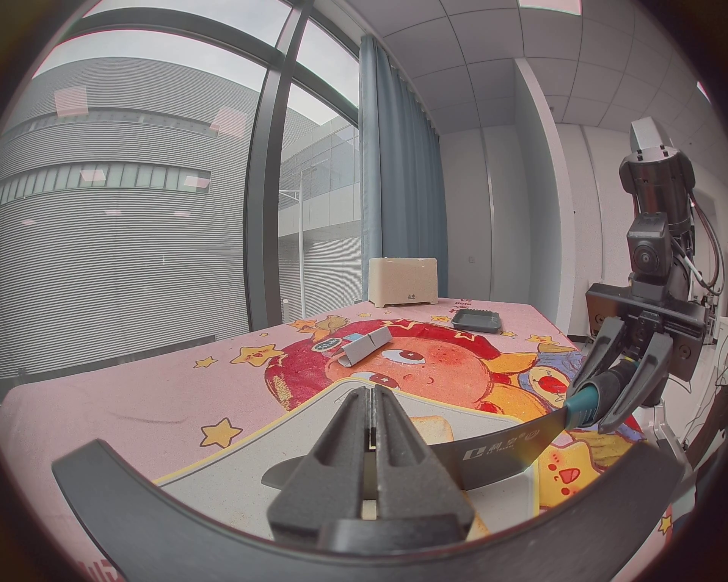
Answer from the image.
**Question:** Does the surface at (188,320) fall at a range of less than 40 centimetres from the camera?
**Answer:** No.

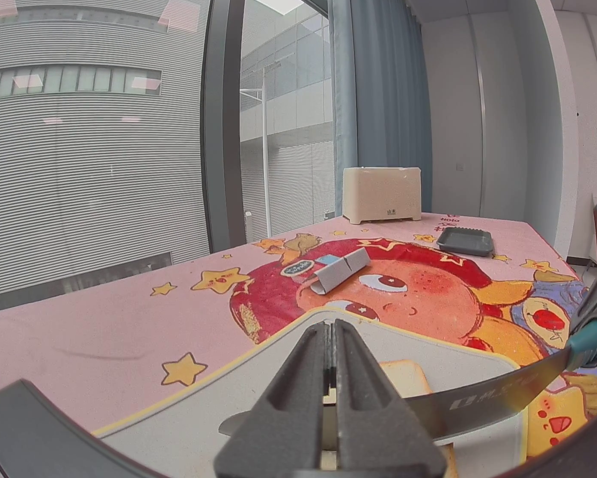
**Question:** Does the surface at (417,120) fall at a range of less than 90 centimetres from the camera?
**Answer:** No.

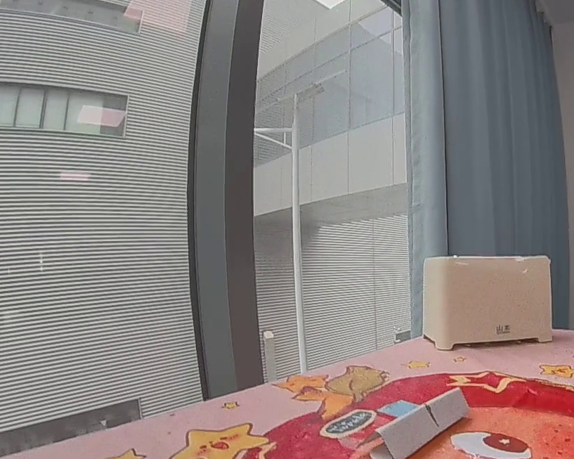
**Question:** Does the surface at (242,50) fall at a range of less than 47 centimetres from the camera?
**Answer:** No.

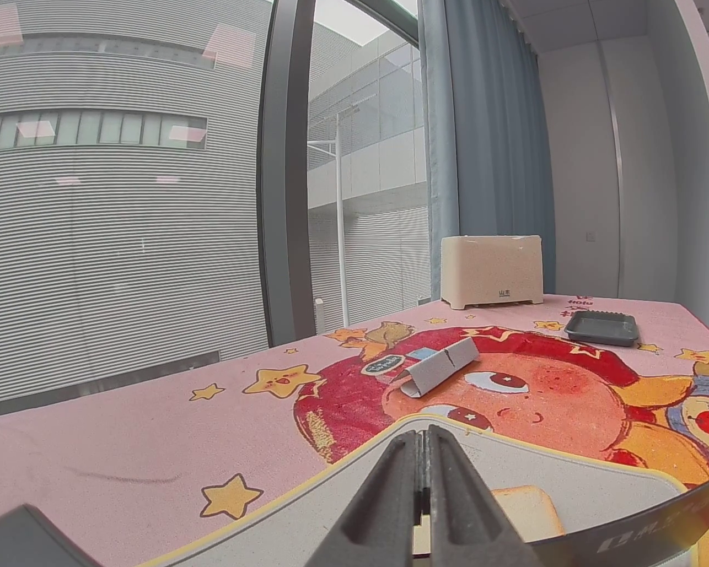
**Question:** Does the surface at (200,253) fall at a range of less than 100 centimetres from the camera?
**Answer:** Yes.

